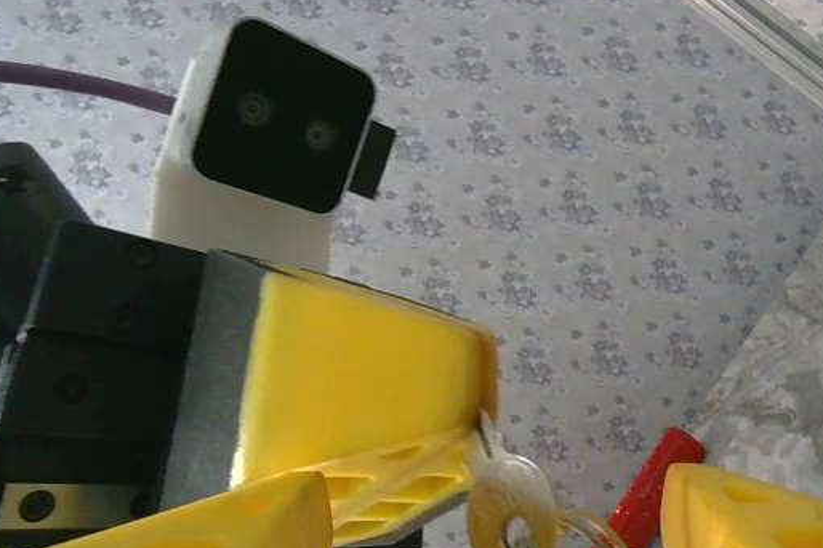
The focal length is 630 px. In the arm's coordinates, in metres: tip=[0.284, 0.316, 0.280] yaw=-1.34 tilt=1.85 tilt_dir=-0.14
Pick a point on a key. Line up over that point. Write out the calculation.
Key: at (511, 497)
Spot straight below the gripper: (497, 498)
Gap right in the picture ≈ 0.003 m
Gap up in the picture ≈ -0.005 m
Picture right, in the arm's axes = (cos(yaw), sin(yaw)) = (cos(-1.34), sin(-1.34)) = (0.229, -0.973)
Picture up, in the arm's axes = (-sin(yaw), cos(yaw)) = (0.973, 0.229)
Move = gap right × picture right + gap up × picture up = 0.003 × (0.229, -0.973) + (-0.005) × (0.973, 0.229) = (-0.004, -0.004) m
New position = tip + move = (0.284, 0.316) + (-0.004, -0.004) = (0.280, 0.312) m
Distance to move = √((-0.004)² + (-0.004)²) = 0.006 m
Lined up to begin with (within 0.02 m)? 0.006 < 0.02, so yes
